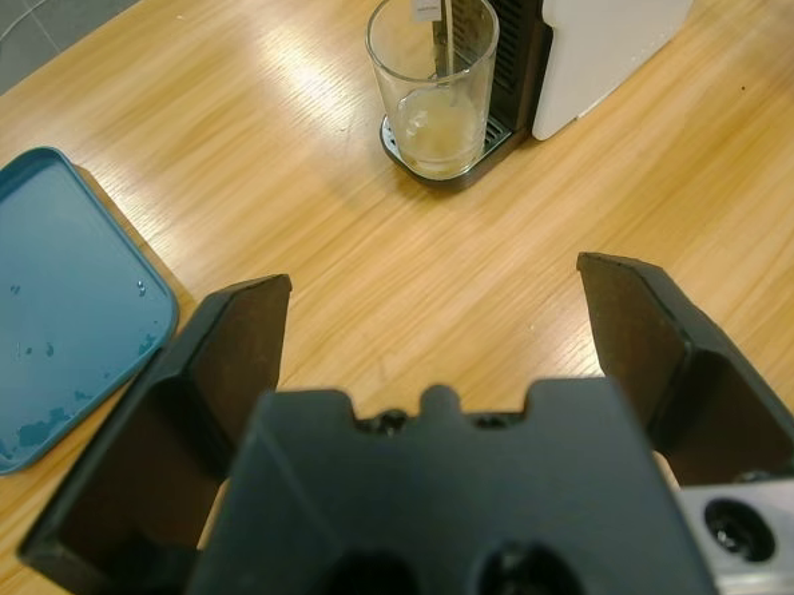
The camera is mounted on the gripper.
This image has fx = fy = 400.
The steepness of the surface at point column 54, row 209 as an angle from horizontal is 0°.
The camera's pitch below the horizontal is 69°.
